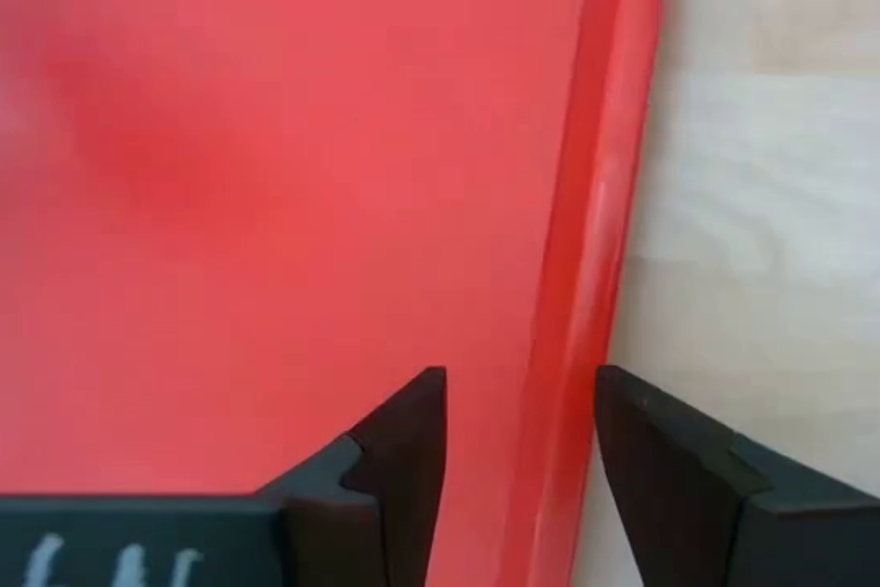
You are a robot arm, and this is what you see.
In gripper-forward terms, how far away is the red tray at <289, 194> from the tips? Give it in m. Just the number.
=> 0.062
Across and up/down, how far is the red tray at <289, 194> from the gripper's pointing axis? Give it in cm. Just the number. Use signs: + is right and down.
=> [-6.4, -2.9]
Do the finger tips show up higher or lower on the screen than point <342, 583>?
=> higher
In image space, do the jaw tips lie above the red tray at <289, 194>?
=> no
